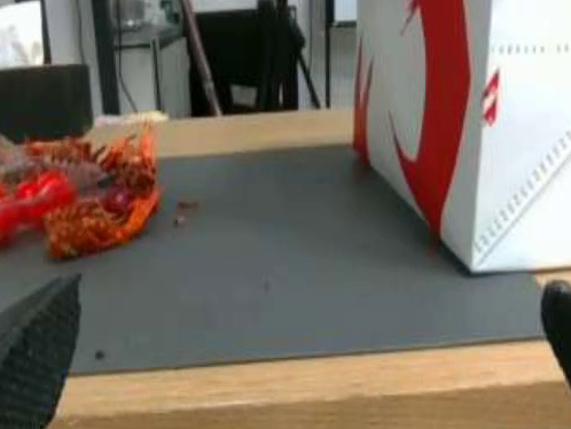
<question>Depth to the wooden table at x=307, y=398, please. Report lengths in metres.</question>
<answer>0.236 metres.</answer>
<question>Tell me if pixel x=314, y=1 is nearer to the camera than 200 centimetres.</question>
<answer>No.</answer>
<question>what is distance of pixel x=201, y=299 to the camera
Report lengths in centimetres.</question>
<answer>32.1 centimetres.</answer>
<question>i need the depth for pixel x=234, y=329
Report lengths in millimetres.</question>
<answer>289 millimetres.</answer>
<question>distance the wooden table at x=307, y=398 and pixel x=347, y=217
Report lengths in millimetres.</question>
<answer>203 millimetres.</answer>
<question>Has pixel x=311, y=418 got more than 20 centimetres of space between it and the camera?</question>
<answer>Yes.</answer>
